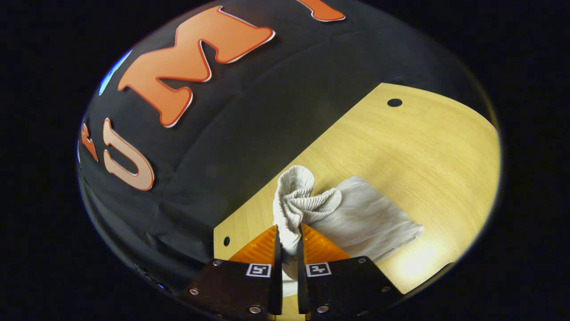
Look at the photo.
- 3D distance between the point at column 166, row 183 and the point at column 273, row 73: 24 inches
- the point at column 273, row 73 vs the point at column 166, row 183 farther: the point at column 166, row 183
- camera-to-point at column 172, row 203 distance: 18 inches
